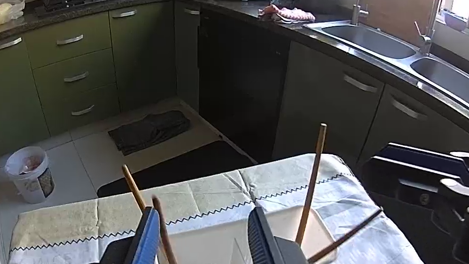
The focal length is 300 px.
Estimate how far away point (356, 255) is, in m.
0.372
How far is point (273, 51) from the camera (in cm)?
111.2
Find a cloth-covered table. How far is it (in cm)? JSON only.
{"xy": [70, 223], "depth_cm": 41.6}
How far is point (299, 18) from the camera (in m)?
1.062
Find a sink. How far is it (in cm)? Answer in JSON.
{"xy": [447, 73], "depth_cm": 83.3}
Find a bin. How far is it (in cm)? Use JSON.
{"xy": [31, 175], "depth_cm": 124.3}
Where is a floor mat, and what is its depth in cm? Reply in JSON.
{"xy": [152, 126], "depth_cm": 181.9}
